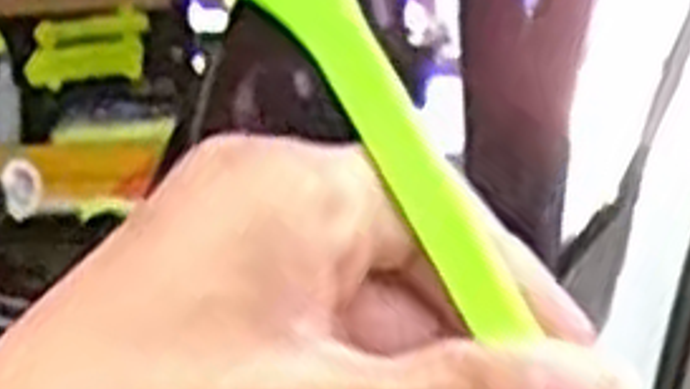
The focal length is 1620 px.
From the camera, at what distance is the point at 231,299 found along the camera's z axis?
0.777ft

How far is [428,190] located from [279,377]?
5.5cm

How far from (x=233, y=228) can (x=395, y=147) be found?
0.134 ft

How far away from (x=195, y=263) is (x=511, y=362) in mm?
52

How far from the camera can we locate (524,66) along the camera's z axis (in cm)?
115.9

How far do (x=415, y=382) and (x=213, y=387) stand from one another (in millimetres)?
35

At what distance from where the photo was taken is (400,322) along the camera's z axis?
0.278 metres

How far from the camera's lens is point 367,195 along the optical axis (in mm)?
264

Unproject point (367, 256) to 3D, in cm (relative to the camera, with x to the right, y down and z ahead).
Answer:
(0.4, 1.0, 26.5)

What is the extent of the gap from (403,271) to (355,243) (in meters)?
0.018

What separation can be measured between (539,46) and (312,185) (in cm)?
93.1

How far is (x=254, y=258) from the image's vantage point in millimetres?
242

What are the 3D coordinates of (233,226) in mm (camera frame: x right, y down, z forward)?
(-17, 5, 241)

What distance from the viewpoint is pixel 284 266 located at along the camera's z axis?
0.247 m

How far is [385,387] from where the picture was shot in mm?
240

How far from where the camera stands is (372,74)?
26.9 centimetres

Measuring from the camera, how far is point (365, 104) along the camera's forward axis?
0.268 meters
